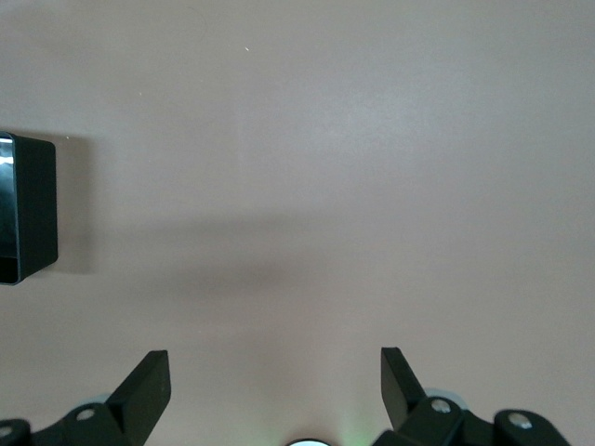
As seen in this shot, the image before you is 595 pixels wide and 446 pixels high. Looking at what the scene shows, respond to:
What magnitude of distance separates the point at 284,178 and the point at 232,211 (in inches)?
4.31

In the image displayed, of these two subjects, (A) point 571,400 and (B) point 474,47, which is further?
(A) point 571,400

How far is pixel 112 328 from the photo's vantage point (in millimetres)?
692

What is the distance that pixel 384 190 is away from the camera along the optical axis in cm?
62.1

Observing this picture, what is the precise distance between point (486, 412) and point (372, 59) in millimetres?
683

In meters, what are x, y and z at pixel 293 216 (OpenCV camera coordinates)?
(-0.012, -0.015, 0.637)

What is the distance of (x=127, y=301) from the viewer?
681mm

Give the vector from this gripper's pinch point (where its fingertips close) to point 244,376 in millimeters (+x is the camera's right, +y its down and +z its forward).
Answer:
(-96, 237, 533)

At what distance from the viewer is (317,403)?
700mm

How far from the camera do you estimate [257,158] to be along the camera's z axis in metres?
0.622

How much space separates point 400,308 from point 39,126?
0.722 metres

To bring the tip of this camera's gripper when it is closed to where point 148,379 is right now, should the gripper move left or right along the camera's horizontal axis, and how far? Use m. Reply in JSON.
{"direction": "left", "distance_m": 0.044}

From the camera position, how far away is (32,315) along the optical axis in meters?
0.695

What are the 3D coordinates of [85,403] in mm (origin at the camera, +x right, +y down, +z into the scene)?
(-434, 365, 724)

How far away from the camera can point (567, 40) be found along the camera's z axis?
0.567m

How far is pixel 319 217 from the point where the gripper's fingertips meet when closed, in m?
0.479

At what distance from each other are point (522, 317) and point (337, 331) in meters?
0.337

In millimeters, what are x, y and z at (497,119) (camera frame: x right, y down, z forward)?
(328, -174, 592)

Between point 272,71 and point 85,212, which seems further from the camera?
point 85,212

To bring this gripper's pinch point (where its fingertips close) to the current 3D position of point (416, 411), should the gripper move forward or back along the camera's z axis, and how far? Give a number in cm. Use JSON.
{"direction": "back", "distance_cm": 5.4}

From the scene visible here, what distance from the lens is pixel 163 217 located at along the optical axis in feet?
2.128

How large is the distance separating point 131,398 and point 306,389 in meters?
0.636

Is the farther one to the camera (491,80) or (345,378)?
(345,378)

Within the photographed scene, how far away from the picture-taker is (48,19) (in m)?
0.598

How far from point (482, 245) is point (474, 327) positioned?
0.154 metres
